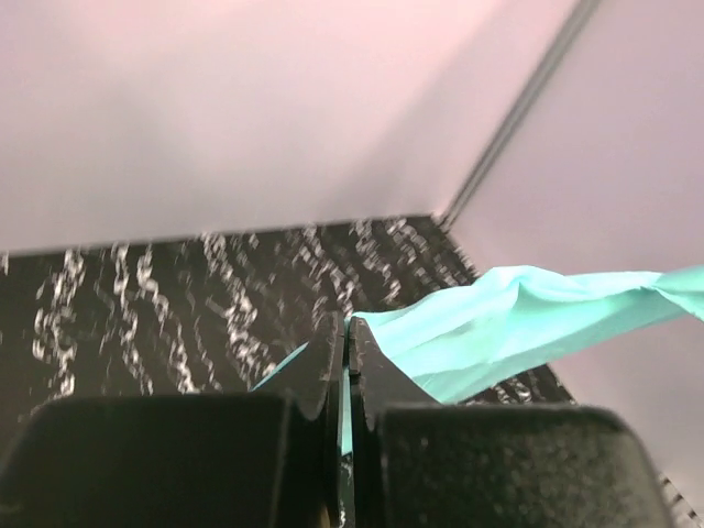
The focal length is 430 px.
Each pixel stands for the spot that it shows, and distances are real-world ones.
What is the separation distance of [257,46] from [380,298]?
1.687 ft

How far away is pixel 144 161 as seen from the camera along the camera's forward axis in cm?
66.9

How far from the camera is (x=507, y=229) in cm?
104.0

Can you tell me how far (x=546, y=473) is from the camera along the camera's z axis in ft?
0.103

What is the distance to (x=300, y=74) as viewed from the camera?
67.3 cm

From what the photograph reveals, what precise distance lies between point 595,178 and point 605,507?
96.3 cm

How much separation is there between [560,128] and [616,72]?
0.138m

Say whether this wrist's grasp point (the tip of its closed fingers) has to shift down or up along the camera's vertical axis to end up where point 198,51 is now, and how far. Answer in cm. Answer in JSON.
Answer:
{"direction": "up", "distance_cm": 31.4}

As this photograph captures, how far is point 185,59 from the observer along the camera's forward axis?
57.8 centimetres

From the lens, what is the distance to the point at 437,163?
100.6 cm

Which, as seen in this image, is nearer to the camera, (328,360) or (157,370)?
(328,360)

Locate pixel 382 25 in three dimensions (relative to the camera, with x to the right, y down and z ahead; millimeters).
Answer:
(45, -381, 669)

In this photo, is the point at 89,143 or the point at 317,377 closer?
the point at 317,377

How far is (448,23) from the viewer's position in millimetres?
719

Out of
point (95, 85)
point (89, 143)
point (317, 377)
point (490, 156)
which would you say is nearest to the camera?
point (317, 377)

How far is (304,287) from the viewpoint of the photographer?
849mm

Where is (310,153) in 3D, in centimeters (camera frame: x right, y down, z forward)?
(-8.1, -21.7, 81.2)

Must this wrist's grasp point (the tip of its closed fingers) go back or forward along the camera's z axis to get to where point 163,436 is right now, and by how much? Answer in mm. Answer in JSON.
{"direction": "back", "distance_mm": 116}

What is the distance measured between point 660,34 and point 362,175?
0.578m

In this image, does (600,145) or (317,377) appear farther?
(600,145)

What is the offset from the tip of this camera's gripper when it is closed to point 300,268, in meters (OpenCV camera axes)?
(-0.106, -0.017, 0.730)

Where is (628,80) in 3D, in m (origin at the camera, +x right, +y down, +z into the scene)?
(0.501, -0.341, 0.772)

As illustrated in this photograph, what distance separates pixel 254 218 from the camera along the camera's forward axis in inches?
34.77

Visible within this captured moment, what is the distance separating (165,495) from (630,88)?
3.179ft

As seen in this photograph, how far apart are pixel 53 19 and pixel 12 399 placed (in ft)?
1.556

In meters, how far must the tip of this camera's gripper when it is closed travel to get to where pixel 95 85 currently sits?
0.585

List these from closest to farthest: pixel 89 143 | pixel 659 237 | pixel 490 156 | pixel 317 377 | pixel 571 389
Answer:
pixel 317 377 → pixel 89 143 → pixel 659 237 → pixel 571 389 → pixel 490 156
